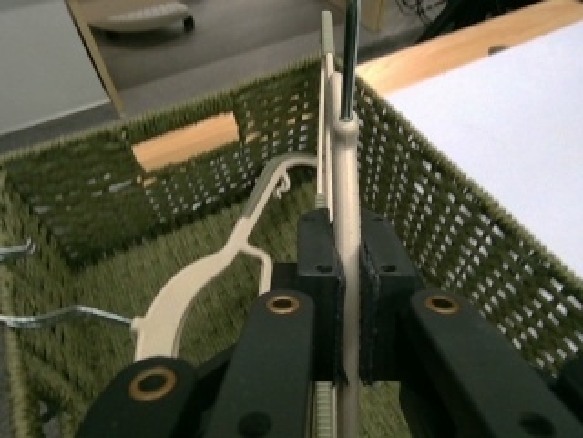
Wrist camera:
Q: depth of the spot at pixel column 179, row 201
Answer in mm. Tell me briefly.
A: 345 millimetres.
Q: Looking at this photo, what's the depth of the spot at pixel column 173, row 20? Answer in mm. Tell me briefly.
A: About 1695 millimetres.
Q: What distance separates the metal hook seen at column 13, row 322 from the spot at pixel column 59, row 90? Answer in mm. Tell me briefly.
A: Looks like 1319 millimetres.
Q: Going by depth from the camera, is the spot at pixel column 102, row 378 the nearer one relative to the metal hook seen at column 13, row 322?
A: Nope
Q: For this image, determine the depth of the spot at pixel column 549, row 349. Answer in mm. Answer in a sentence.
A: The depth is 226 millimetres.
